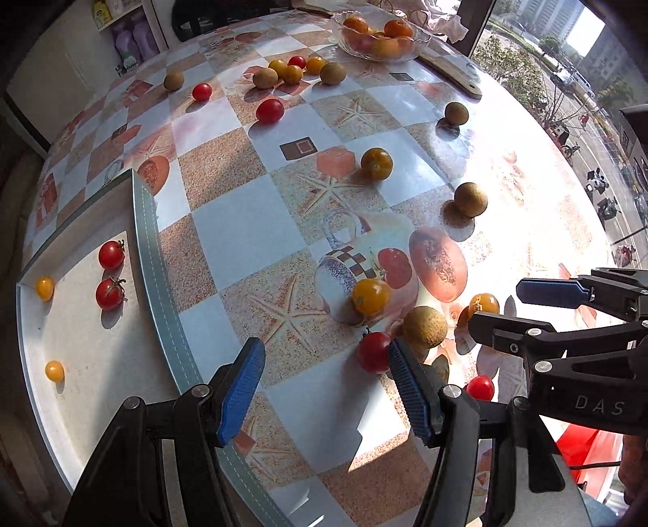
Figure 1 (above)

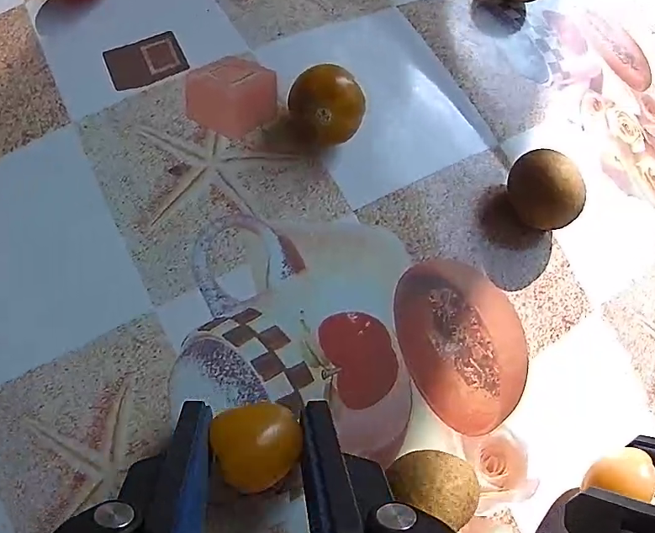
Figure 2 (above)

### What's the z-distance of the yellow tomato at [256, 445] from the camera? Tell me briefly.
Close to 10.8 centimeters.

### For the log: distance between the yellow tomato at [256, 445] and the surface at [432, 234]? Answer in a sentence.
I get 8.3 centimeters.

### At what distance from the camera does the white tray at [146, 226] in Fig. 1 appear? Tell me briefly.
13.4 centimeters or so.

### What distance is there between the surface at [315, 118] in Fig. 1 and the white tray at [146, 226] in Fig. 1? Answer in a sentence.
They're about 16.0 centimeters apart.

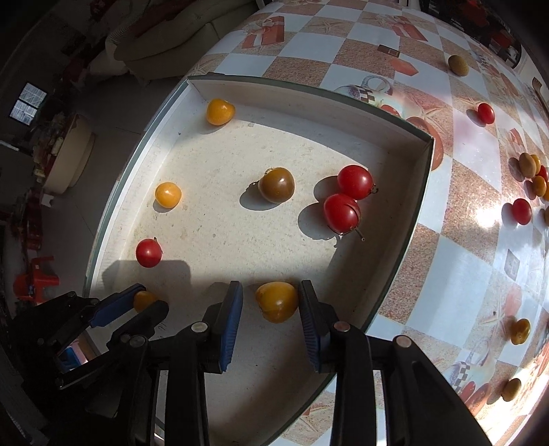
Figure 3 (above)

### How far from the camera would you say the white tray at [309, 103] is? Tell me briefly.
Roughly 12.7 centimeters.

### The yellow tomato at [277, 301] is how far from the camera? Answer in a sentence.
I'd say 10.7 centimeters.

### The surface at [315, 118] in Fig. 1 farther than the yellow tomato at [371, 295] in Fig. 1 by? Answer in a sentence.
It's 5.3 centimeters deeper.

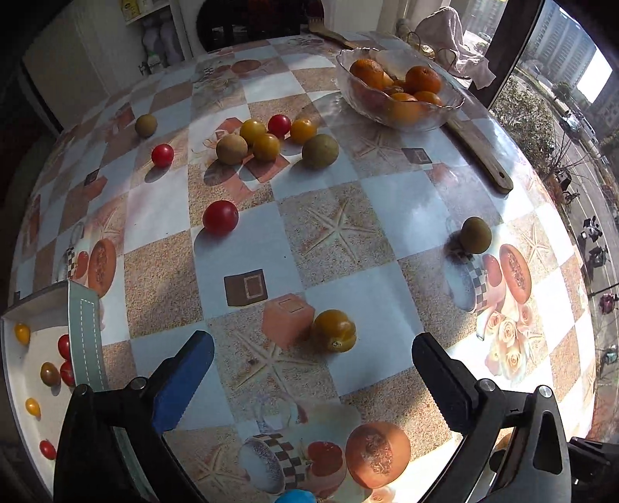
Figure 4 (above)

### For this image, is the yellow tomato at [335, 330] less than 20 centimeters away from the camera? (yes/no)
yes

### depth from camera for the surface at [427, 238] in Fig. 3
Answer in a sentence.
I'd say 11.3 centimeters.

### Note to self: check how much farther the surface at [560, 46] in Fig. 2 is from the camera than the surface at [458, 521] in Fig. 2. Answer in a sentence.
I'd say 8.4 centimeters.

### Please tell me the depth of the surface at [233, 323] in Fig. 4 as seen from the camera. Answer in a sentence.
Its depth is about 13.3 centimeters.

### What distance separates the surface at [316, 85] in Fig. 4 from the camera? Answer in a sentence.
It's roughly 21.4 centimeters from the lens.

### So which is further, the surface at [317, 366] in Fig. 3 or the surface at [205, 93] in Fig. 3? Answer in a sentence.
The more distant is the surface at [205, 93] in Fig. 3.

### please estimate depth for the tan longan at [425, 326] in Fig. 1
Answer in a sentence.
The depth is 12.3 centimeters.

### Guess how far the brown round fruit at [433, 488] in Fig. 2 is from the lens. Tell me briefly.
11.4 centimeters from the camera.

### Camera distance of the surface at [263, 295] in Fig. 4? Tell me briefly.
Maybe 13.9 centimeters.

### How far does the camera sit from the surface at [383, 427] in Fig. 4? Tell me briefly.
About 11.3 centimeters.

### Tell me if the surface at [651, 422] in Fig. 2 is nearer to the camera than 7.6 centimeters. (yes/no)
no

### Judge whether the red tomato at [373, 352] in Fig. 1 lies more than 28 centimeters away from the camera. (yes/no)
no

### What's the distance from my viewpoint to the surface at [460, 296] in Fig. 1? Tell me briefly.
Looks like 15.1 centimeters.

